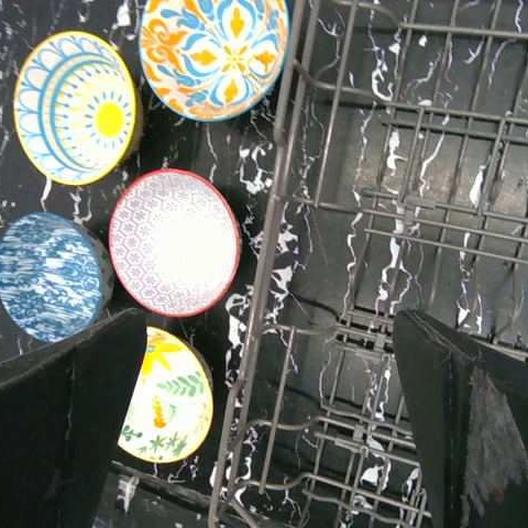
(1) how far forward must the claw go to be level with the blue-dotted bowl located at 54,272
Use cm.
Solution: 19.4 cm.
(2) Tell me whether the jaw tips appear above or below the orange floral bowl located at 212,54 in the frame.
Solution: The jaw tips appear below the orange floral bowl located at 212,54 in the frame.
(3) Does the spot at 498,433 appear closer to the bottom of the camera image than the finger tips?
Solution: Yes.
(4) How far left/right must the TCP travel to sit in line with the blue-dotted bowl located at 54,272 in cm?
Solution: Just about 22.9 cm to the left.
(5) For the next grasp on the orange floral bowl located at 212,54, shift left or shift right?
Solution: Looks like left.
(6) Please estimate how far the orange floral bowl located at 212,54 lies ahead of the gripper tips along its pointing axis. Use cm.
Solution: That'd be 29.0 cm.
